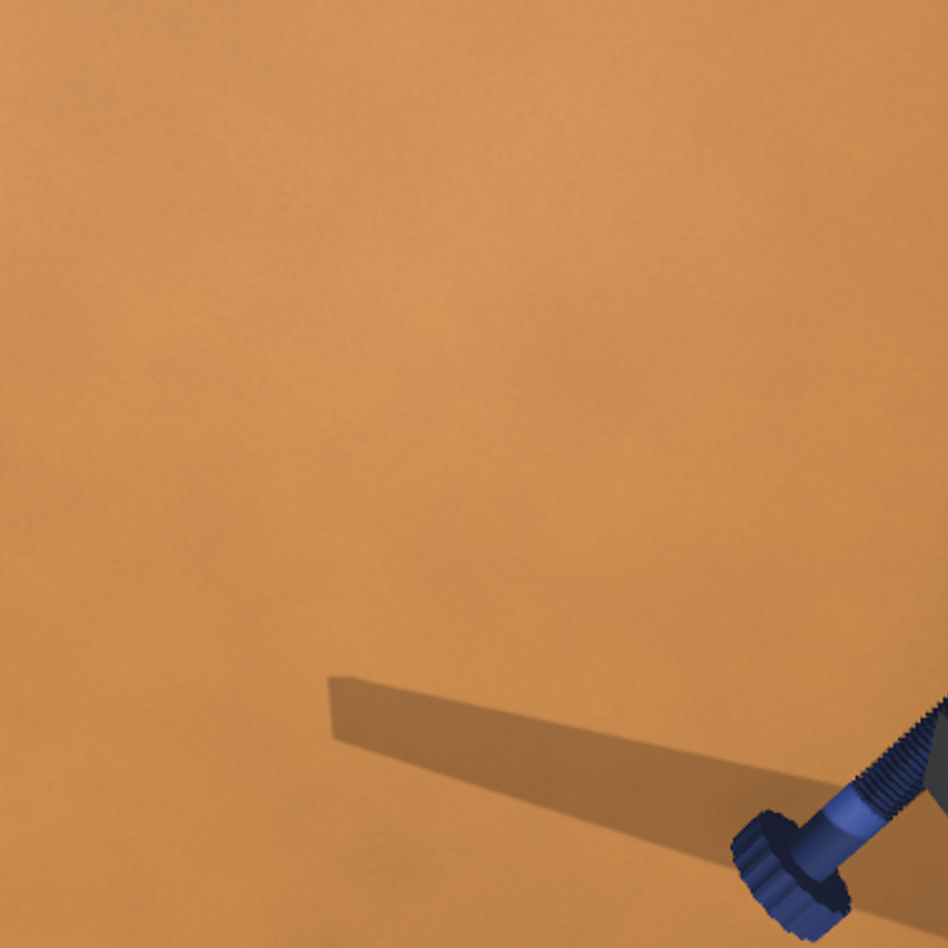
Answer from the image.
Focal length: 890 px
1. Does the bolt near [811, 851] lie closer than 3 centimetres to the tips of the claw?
no
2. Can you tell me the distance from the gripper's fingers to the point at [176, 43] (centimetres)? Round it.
8 centimetres away.
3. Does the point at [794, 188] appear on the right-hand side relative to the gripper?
yes
